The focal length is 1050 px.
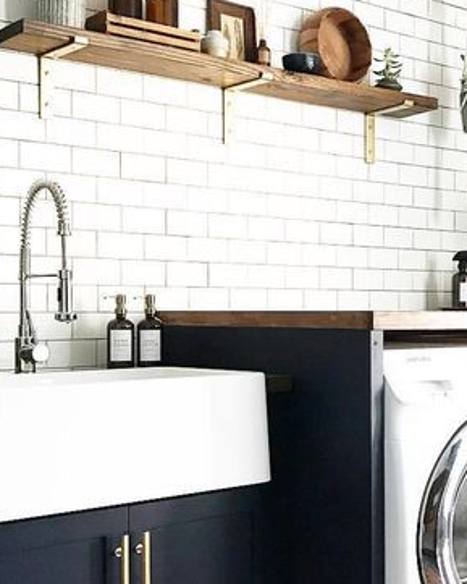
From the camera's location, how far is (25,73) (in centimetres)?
315

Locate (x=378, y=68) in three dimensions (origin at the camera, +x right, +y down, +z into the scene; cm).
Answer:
(56, -86, 406)

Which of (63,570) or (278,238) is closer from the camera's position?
(63,570)

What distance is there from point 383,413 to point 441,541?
1.13 feet

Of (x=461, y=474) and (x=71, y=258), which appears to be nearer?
(x=461, y=474)

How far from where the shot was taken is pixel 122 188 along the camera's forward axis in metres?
3.34

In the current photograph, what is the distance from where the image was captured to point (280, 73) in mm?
3512

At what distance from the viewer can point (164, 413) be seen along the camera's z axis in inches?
98.2

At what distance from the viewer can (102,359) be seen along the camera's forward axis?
3272 millimetres

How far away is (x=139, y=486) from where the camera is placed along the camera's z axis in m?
2.46

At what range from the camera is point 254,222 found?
3.68 meters

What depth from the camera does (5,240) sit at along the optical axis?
3.09 metres

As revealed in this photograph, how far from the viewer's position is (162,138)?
3441 mm

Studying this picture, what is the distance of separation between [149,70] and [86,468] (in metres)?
1.49

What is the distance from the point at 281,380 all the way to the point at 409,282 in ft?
4.97

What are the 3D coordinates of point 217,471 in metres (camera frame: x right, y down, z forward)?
(-0.04, 0.45, 2.61)

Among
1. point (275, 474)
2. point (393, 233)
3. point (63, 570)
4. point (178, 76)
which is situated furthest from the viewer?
point (393, 233)

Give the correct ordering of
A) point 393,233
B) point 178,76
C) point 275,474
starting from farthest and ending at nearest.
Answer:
point 393,233
point 178,76
point 275,474

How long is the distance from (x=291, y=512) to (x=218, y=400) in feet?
1.37

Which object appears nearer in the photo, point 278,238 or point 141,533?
point 141,533

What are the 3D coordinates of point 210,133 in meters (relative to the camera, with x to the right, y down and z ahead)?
(-0.08, -0.53, 3.57)

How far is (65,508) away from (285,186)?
1.76 meters

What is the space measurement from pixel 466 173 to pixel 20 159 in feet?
6.59
